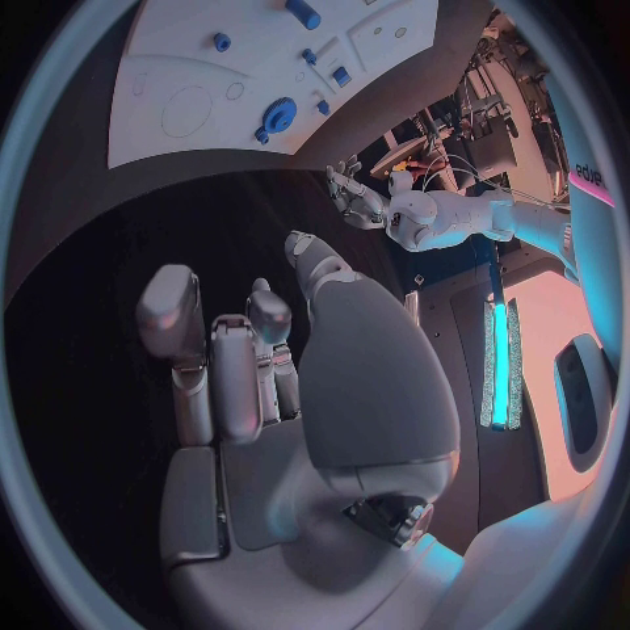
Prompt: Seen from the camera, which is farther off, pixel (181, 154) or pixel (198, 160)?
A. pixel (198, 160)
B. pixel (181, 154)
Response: A.

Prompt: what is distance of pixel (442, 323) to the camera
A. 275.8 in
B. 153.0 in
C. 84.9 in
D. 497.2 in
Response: C.

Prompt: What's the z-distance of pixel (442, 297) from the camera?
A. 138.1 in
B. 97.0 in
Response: B.

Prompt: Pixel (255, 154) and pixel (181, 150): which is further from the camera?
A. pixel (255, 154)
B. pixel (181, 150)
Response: A.

